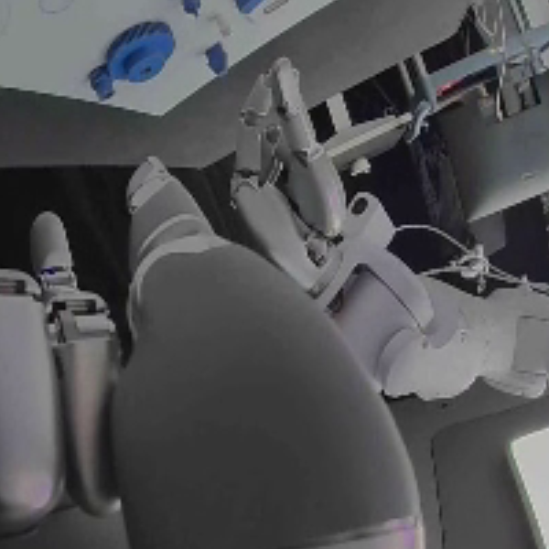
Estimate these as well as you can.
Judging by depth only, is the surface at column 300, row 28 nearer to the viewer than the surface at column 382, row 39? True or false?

True

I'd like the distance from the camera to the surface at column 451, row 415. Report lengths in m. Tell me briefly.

Somewhere near 2.374 m.

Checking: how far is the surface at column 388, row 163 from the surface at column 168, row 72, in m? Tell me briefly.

Straight line: 2.672 m.

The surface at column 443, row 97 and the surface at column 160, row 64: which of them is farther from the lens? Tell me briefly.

The surface at column 443, row 97 is deeper.

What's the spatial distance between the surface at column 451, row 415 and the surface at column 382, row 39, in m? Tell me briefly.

2.325 m or so.

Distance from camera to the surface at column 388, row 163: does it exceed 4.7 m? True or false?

False

